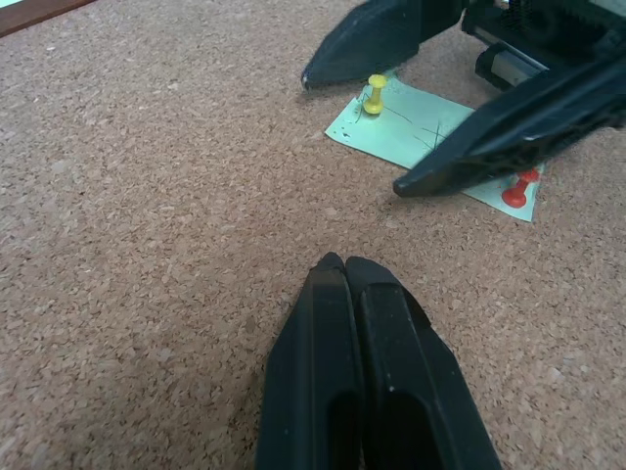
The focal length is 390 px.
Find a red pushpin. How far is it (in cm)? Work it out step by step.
Location: (514, 196)
Endpoints: (509, 204), (537, 170)
Size in the image = √((537 - 509)² + (204 - 170)²) = 44 px
True size ≈ 1.4 cm
Distance from the camera = focal length · true size / size in the image = 390 · 1.4 / 44 = 12.4 cm
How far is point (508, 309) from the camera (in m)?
0.105
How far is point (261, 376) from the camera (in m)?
0.089
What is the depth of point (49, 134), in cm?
12.9
